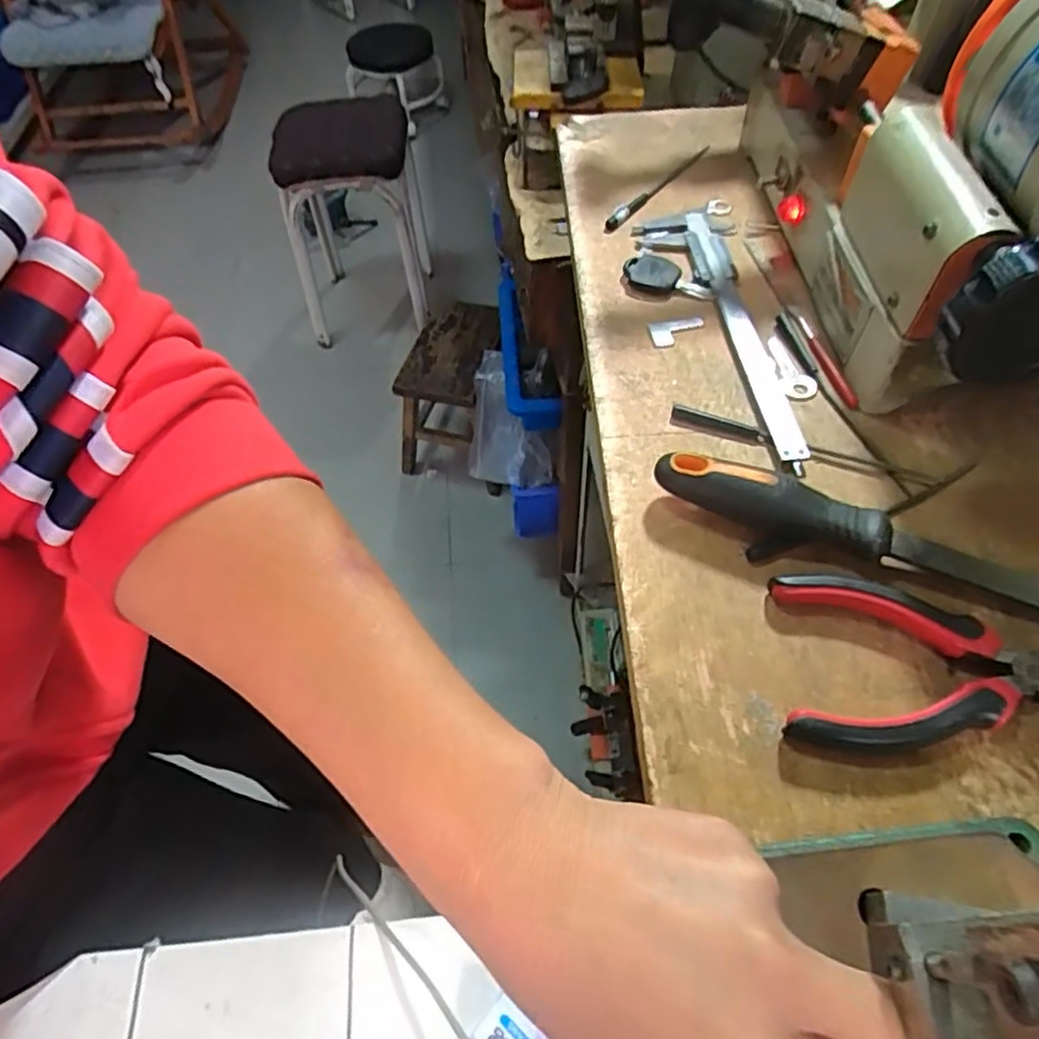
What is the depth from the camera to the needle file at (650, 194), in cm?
48.9
